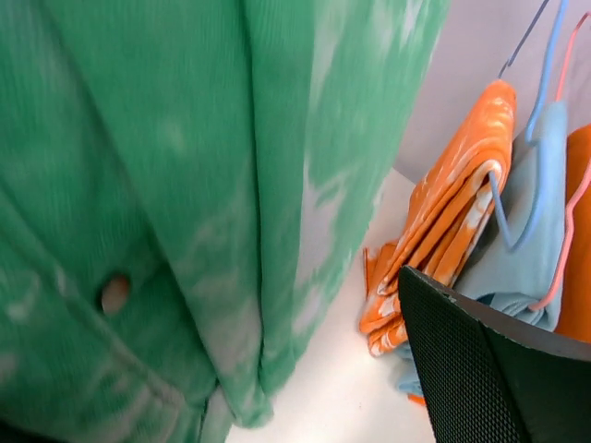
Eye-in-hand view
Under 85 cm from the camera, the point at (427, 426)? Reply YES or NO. YES
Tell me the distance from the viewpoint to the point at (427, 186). 50.5 cm
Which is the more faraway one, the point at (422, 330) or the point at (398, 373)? the point at (398, 373)
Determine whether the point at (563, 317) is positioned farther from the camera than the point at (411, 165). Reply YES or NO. NO
